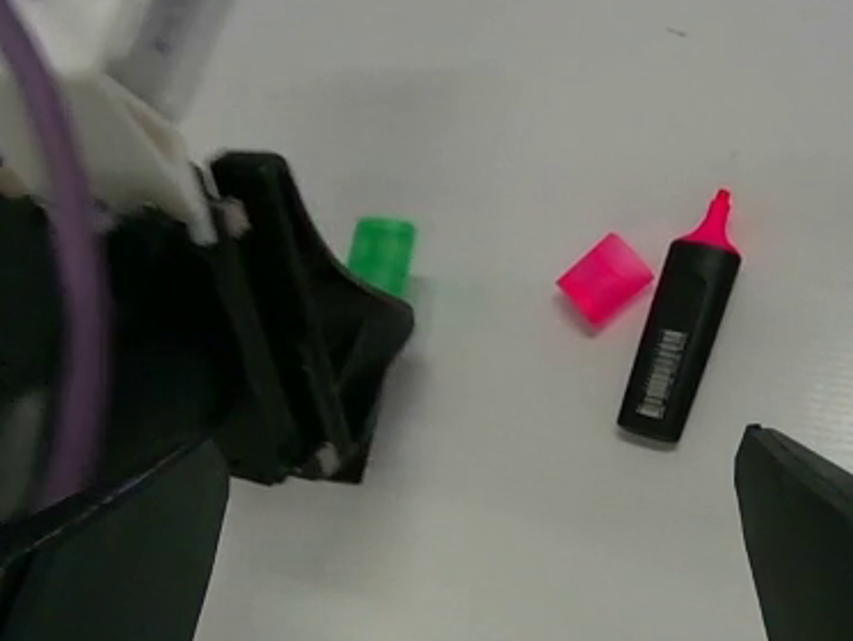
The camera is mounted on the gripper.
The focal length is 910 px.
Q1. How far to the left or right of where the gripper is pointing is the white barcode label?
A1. Should be 0.064 metres right.

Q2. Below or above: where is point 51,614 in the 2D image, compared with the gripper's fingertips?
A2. Point 51,614 appears below the gripper's fingertips in the 2D image.

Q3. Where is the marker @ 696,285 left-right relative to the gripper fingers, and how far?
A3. For the marker @ 696,285: 0.074 metres right.

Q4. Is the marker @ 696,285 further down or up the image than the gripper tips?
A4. The marker @ 696,285 is further up in the image.

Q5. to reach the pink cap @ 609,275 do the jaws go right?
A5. yes

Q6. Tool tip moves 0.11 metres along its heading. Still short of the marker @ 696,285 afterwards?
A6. yes

